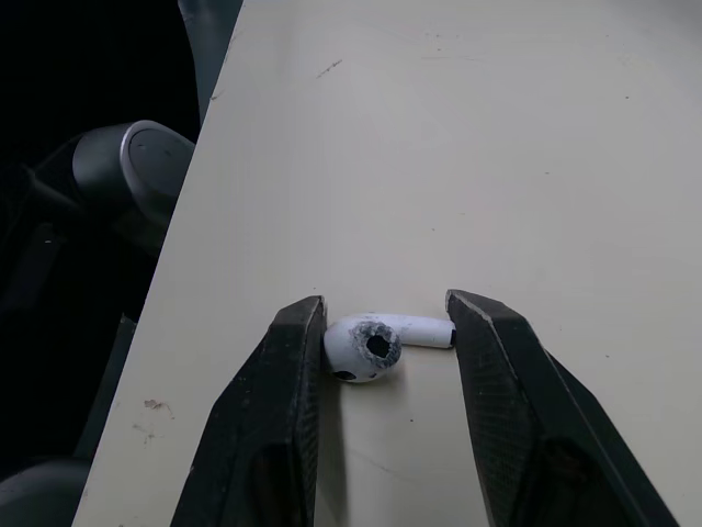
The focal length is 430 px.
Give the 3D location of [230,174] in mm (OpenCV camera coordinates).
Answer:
(-39, -29, 137)

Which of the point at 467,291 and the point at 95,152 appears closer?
the point at 467,291

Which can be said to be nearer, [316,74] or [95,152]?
[316,74]

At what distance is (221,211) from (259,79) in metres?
0.068

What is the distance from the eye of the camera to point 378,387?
0.320ft

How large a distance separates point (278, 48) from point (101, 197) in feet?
0.564

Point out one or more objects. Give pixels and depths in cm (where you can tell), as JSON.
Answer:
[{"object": "white earbud", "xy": [369, 343], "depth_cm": 8.7}, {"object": "cream tabletop", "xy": [460, 155]}]

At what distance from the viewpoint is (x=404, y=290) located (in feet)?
0.363

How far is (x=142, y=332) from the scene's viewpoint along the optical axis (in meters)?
0.103

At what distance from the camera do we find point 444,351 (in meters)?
0.097

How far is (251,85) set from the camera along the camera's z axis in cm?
16.4

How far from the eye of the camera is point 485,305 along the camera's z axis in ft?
0.282

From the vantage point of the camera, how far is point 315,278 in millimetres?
113

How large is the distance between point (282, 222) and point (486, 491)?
85mm

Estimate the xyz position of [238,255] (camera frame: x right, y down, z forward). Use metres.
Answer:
(-0.031, -0.003, 0.118)

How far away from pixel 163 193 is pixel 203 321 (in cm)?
21.5

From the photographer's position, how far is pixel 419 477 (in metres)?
0.088
